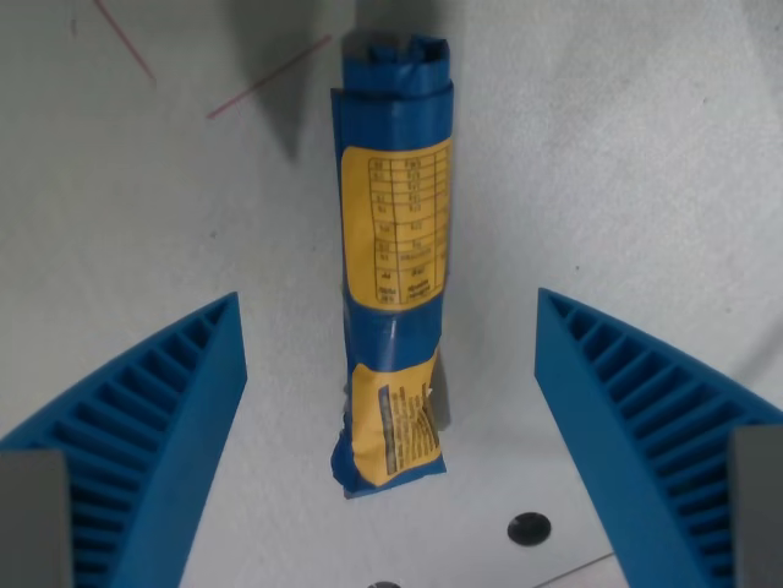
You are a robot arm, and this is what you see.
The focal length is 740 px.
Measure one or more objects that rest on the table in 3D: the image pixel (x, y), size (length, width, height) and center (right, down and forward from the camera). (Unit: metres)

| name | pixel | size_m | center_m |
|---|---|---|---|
| blue and yellow packet | [393, 112] | [0.148, 0.037, 0.036] | [-0.002, -0.003, 0.239] |

